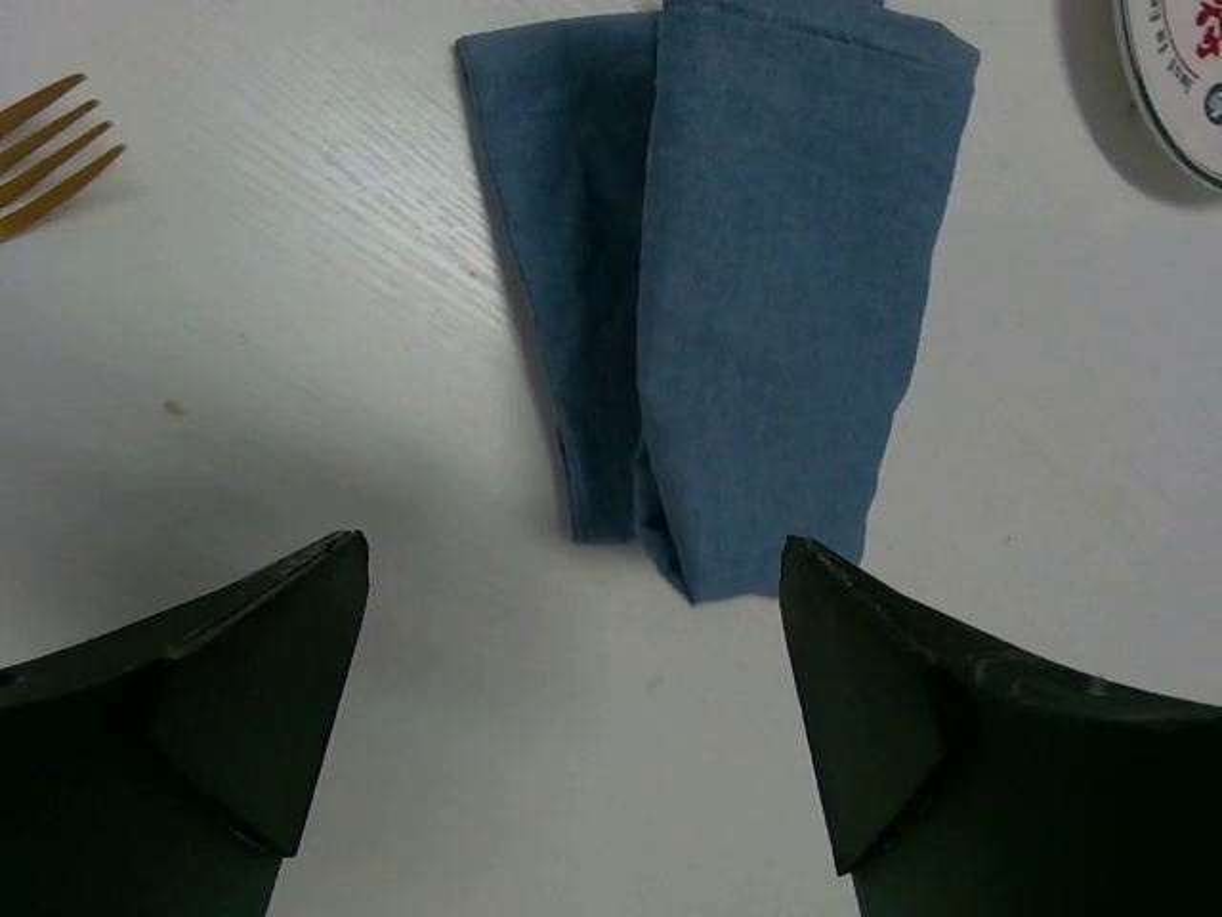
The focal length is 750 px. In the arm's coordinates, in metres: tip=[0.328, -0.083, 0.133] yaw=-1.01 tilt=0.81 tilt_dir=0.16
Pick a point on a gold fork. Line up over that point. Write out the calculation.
Gold fork: at (58, 161)
Where the gripper would land: (450, 465)
Offset right in the picture: about -0.106 m
Offset up in the picture: about 0.090 m
Picture right, in the arm's axes = (cos(yaw), sin(yaw)) = (cos(-1.01), sin(-1.01)) = (0.532, -0.847)
Picture up, in the arm's axes = (-sin(yaw), cos(yaw)) = (0.847, 0.532)
Move = offset right * picture right + offset up * picture up = -0.106 * (0.532, -0.847) + 0.090 * (0.847, 0.532) = (0.020, 0.138) m
Target = tip + move = (0.328, -0.083) + (0.020, 0.138) = (0.348, 0.055) m
Distance to move = sqrt(0.020^2 + 0.138^2) = 0.139 m
Lined up already (within 0.02 m)? 0.139 >= 0.02, so no
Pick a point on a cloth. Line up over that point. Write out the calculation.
Cloth: at (718, 176)
Where the gripper would land: (450, 465)
Offset right in the picture: about 0.056 m
Offset up in the picture: about 0.084 m
Picture right, in the arm's axes = (cos(yaw), sin(yaw)) = (cos(-1.01), sin(-1.01)) = (0.532, -0.847)
Picture up, in the arm's axes = (-sin(yaw), cos(yaw)) = (0.847, 0.532)
Move = offset right * picture right + offset up * picture up = 0.056 * (0.532, -0.847) + 0.084 * (0.847, 0.532) = (0.101, -0.003) m
Target = tip + move = (0.328, -0.083) + (0.101, -0.003) = (0.429, -0.086) m
Distance to move = sqrt(0.101^2 + (-0.003)^2) = 0.101 m
Lined up already (within 0.02 m)? 0.101 >= 0.02, so no
